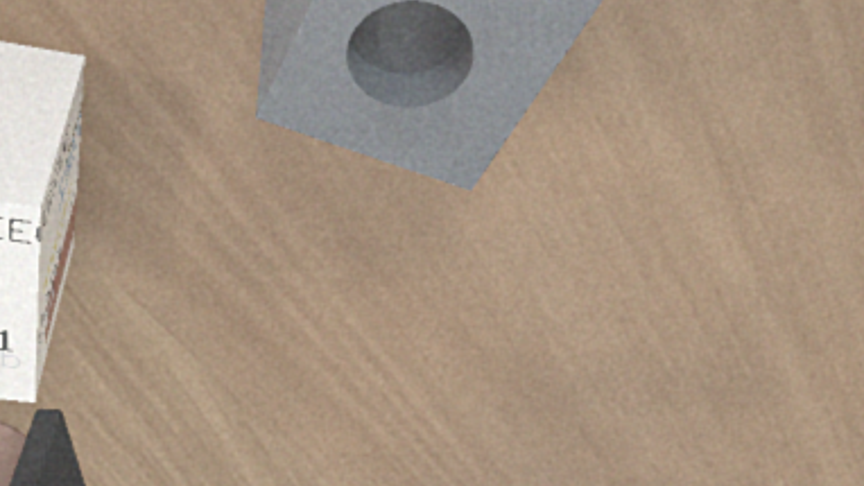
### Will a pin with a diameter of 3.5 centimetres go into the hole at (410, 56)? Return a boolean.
false

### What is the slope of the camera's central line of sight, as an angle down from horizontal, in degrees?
45

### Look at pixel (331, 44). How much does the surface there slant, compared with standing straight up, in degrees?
90

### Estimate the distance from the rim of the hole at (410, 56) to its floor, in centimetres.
0.9

